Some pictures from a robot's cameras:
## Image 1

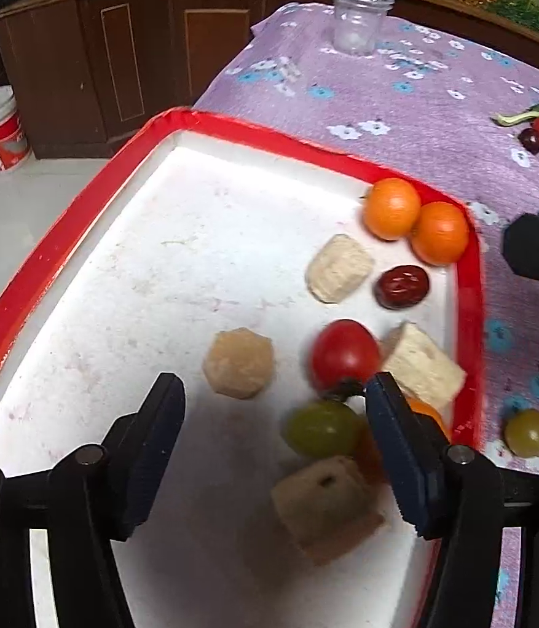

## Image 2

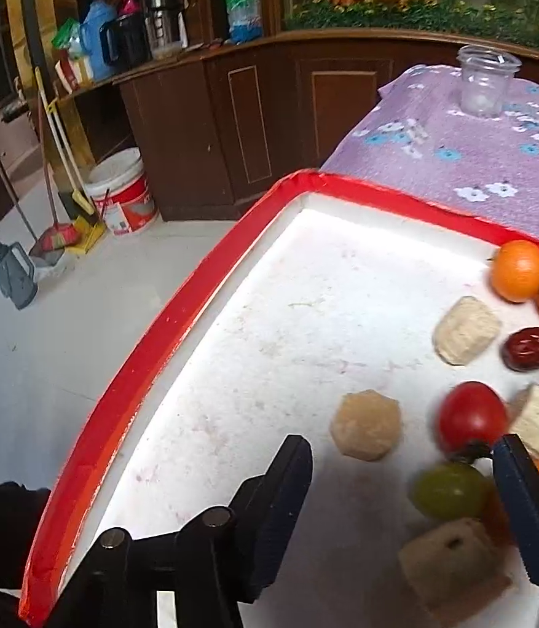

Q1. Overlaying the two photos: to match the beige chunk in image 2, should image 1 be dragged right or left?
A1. Right.

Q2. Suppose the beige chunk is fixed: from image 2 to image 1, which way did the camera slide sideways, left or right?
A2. Right.

